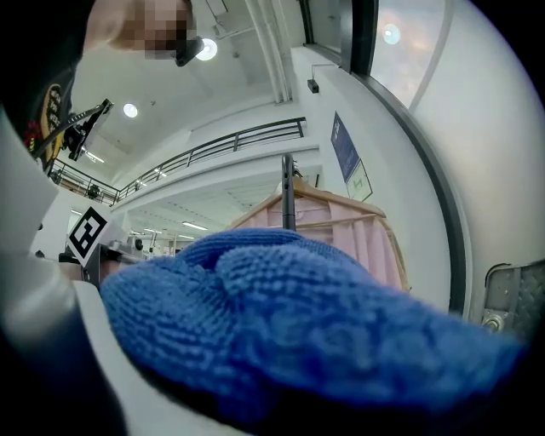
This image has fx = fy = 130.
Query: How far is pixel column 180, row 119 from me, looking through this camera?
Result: ~2.9 m
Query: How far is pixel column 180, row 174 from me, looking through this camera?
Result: ~2.1 m
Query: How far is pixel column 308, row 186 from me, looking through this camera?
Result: ~0.3 m
